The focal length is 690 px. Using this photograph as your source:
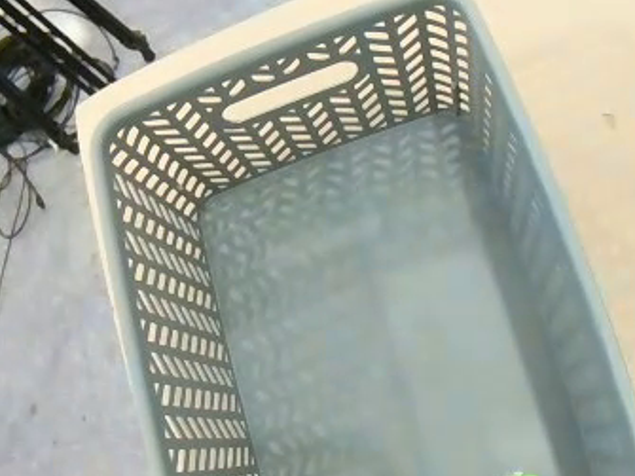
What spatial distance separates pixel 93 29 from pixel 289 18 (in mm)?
1410

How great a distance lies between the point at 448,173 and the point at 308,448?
19.9cm

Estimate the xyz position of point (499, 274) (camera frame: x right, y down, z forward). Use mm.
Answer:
(113, 21, 418)

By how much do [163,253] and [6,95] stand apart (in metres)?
1.152

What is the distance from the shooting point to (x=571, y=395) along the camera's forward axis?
379mm

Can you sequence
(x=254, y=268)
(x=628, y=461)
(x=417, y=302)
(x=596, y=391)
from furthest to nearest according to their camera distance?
(x=254, y=268) > (x=417, y=302) > (x=596, y=391) > (x=628, y=461)

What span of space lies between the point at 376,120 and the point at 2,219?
1481 mm

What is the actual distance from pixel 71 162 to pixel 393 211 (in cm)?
137.6

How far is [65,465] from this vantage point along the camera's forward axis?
4.661 feet

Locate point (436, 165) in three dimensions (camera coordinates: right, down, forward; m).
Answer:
(0.078, -0.048, 0.447)

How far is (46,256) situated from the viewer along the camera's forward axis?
158.5 cm

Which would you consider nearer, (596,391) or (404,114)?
(596,391)

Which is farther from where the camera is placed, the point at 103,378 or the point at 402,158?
the point at 103,378

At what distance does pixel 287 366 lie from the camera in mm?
435

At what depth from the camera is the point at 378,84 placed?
0.413 meters

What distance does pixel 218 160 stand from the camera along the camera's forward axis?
1.462ft

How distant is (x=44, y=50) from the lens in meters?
1.145

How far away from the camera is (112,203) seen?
1.205 ft

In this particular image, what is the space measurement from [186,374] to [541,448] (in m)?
0.214

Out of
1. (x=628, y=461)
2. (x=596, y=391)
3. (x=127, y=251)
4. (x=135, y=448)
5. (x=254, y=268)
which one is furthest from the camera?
(x=135, y=448)

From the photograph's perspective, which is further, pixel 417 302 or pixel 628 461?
pixel 417 302

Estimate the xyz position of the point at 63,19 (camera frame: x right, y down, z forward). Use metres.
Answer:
(-0.713, -0.628, 1.792)

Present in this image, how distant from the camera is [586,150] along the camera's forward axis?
16.88 inches
